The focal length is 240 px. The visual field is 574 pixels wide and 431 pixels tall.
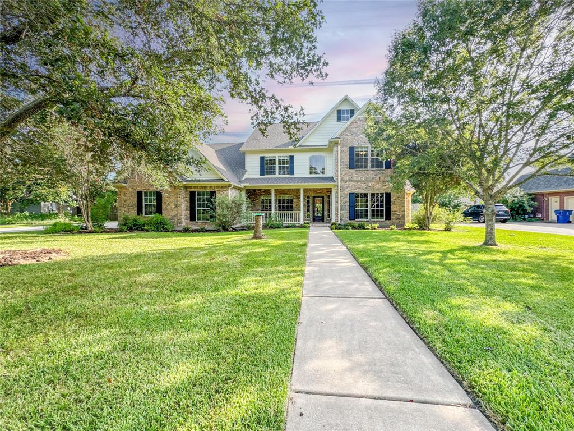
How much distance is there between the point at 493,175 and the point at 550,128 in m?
1.85

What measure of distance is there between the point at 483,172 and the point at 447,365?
8433 millimetres

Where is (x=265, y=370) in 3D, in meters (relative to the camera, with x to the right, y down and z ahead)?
(-0.17, 1.22, 1.92)

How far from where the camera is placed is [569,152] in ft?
22.2

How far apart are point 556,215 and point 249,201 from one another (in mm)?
23669

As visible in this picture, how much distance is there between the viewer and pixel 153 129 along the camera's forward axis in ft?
16.9

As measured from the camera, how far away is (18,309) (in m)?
3.16

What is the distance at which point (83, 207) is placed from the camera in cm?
1379

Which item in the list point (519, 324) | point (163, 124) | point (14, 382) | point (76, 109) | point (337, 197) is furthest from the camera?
point (337, 197)

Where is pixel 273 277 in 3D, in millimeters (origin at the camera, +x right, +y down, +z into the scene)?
(-243, 1140, 4504)

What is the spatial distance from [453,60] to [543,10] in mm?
1950

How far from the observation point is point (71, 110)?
338 centimetres

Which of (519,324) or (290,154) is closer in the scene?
(519,324)

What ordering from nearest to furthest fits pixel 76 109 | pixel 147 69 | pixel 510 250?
pixel 76 109 < pixel 147 69 < pixel 510 250

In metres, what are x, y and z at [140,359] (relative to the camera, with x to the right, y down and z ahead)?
(-1.24, 1.22, 2.07)

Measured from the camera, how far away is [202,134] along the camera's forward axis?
704cm

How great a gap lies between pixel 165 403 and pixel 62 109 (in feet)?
12.8

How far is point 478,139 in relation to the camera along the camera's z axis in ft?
25.5

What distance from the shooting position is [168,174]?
6.21 metres

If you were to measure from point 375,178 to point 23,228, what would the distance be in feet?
79.7

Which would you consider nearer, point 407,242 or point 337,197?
point 407,242

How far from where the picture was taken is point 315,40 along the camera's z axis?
504cm

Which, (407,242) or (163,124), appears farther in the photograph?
(407,242)
